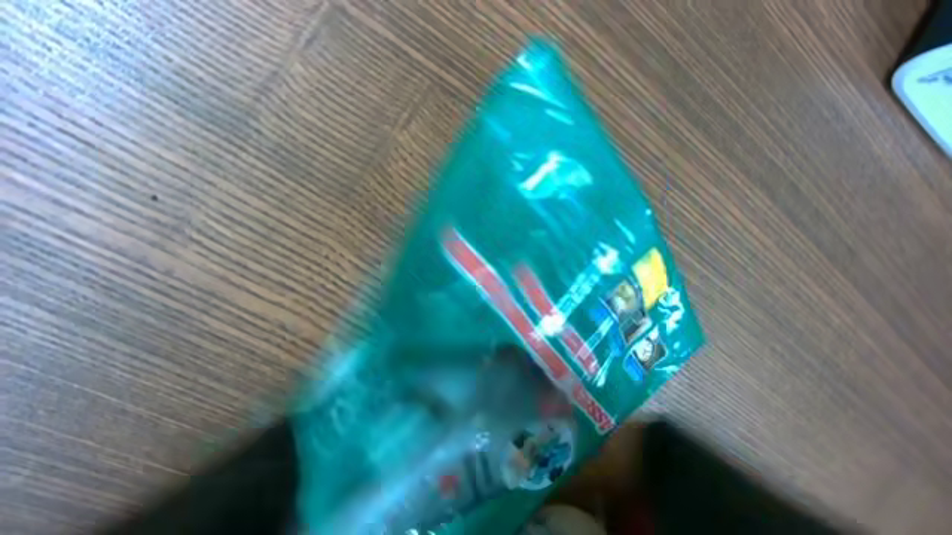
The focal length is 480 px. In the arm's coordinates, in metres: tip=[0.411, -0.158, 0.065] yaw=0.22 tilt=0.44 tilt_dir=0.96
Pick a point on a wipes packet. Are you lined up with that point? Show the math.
Wipes packet: at (527, 332)
Where the gripper would land: (409, 343)
Gap right in the picture ≈ 0.039 m
Gap up in the picture ≈ 0.001 m
Picture right, in the arm's axes = (cos(yaw), sin(yaw)) = (cos(0.22), sin(0.22)) = (0.976, 0.218)
Picture up, in the arm's axes = (-sin(yaw), cos(yaw)) = (-0.218, 0.976)
Move = gap right × picture right + gap up × picture up = 0.039 × (0.976, 0.218) + 0.001 × (-0.218, 0.976) = (0.038, 0.009) m
Goal = tip + move = (0.411, -0.158) + (0.038, 0.009) = (0.449, -0.149) m
Distance to move = √(0.038² + 0.009²) = 0.039 m
Lined up (within 0.02 m)? 0.039 ≥ 0.02, so no
